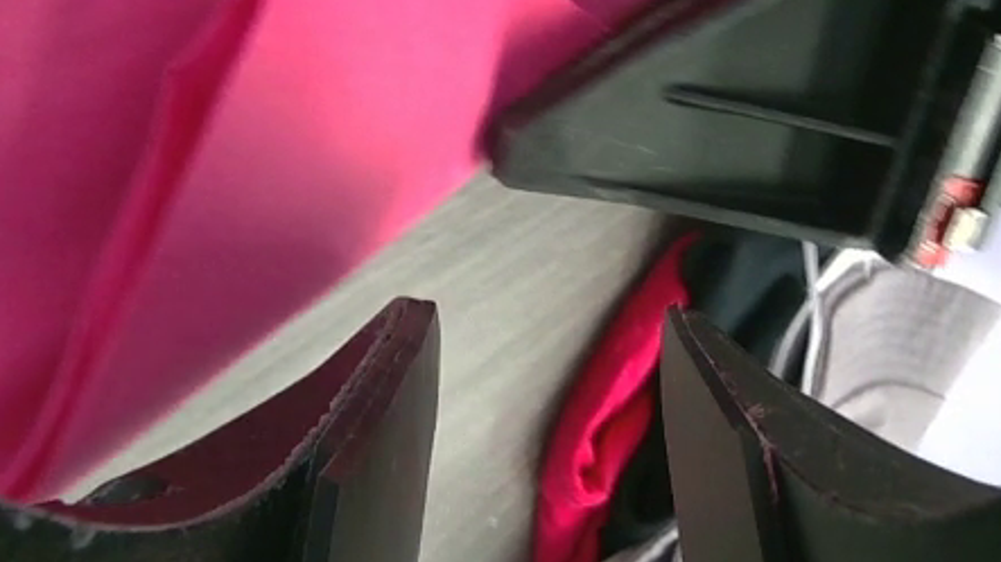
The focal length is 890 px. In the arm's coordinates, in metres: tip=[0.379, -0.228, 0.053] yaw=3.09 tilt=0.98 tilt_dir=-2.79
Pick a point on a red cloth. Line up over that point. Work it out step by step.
Red cloth: pixel (606, 414)
Spot straight below the gripper: (387, 245)
Error right in the picture ~ 0.069 m
Error up in the picture ~ -0.094 m
Picture right, in the arm's axes = (cos(yaw), sin(yaw)) = (cos(3.09), sin(3.09)) = (-0.999, 0.052)
Picture up, in the arm's axes = (-sin(yaw), cos(yaw)) = (-0.052, -0.999)
Move = error right * picture right + error up * picture up = 0.069 * (-0.999, 0.052) + (-0.094) * (-0.052, -0.999) = (-0.064, 0.097) m
Target = tip + move = (0.379, -0.228) + (-0.064, 0.097) = (0.315, -0.131) m
Distance to move = sqrt((-0.064)**2 + 0.097**2) = 0.116 m
Lined up before moving (within 0.02 m)? 0.116 >= 0.02, so no
